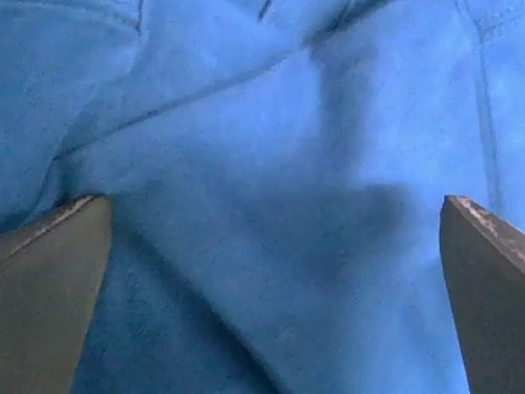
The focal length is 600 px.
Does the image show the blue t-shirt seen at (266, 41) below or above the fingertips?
above
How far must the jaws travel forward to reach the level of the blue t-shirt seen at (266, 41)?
0.040 metres
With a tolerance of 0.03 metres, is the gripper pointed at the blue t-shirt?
yes
